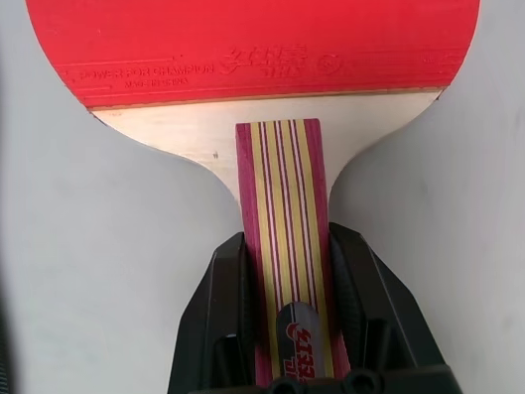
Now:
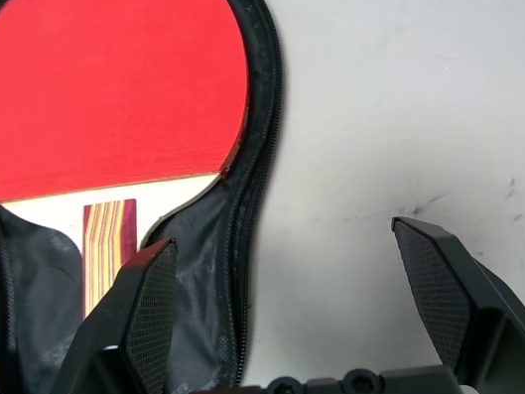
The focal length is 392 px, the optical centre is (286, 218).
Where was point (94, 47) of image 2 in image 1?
out of view
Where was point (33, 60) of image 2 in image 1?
out of view
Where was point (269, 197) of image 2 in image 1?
[8, 185]
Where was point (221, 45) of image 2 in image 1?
out of view
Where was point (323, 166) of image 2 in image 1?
[69, 125]
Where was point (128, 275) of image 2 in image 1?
on the gripper
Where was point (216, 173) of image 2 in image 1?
moved
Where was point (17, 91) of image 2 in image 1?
out of view
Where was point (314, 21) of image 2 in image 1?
out of view
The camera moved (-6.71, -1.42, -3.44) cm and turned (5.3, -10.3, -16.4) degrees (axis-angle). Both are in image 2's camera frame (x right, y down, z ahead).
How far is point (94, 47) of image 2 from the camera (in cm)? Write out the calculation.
In image 1: out of view, so can't triangulate
Depth ≈ 22.2 cm
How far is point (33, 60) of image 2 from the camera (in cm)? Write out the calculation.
In image 1: out of view, so can't triangulate
Depth ≈ 22.3 cm
